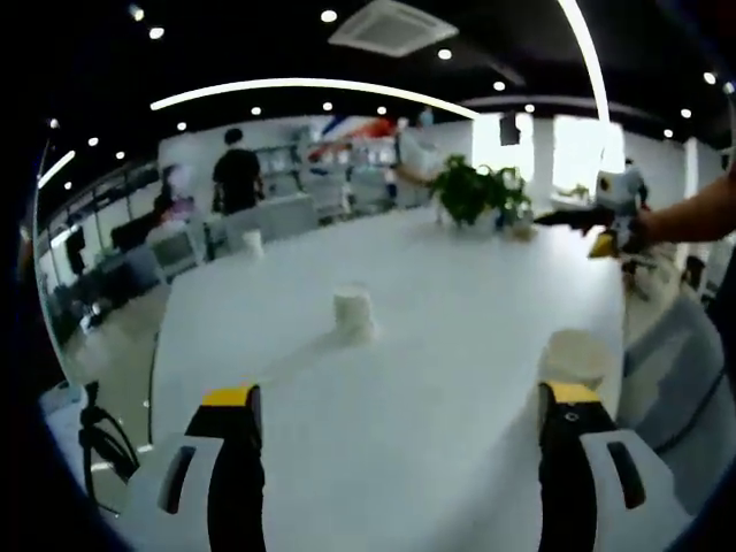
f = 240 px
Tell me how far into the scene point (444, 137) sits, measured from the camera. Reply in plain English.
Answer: It's roughly 216.5 in from the lens.
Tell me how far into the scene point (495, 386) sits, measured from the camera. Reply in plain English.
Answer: It's roughly 11.0 in from the lens.
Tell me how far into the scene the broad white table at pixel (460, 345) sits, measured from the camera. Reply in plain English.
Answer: It's roughly 14.1 in from the lens.
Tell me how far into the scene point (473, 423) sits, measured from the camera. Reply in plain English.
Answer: It's roughly 9.2 in from the lens.
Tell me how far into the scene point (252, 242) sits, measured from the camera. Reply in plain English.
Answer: It's roughly 30.6 in from the lens.
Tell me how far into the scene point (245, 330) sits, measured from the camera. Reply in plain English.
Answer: It's roughly 15.9 in from the lens.
